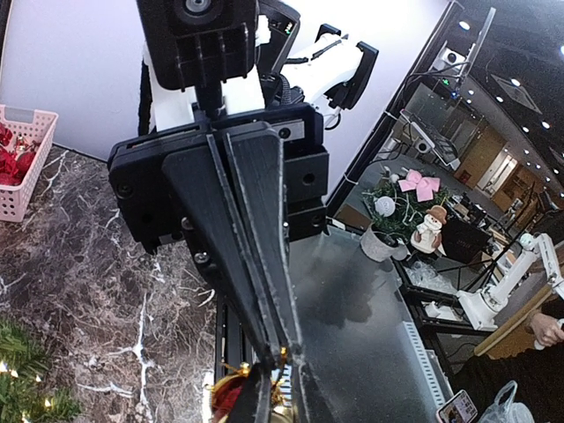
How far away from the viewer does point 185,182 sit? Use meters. Approximately 0.102 meters.
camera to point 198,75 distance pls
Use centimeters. I'd say 9.2 centimeters.
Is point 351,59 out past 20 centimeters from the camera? yep
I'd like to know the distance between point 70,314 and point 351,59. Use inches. I'd say 20.2 inches.
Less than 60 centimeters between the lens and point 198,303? yep
